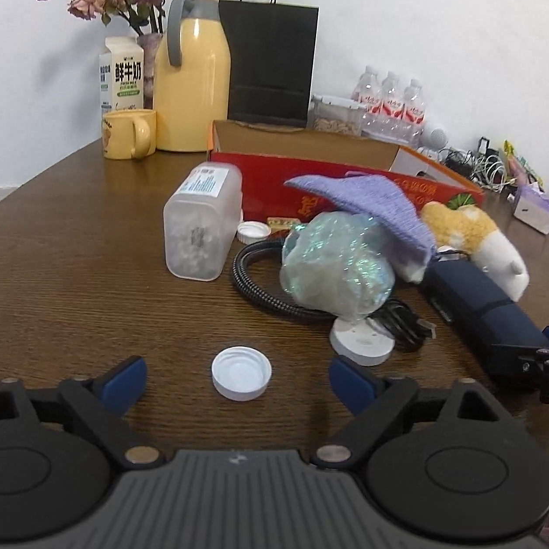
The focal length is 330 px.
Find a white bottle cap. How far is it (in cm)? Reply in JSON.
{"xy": [242, 370], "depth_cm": 16.1}
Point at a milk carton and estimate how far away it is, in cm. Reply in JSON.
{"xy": [123, 58], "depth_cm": 50.0}
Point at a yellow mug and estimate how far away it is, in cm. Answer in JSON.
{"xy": [128, 129], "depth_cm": 46.3}
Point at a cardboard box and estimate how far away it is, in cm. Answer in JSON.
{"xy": [296, 149], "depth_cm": 48.5}
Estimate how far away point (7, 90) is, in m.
0.65
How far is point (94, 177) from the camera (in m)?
0.42
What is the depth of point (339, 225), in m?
0.18
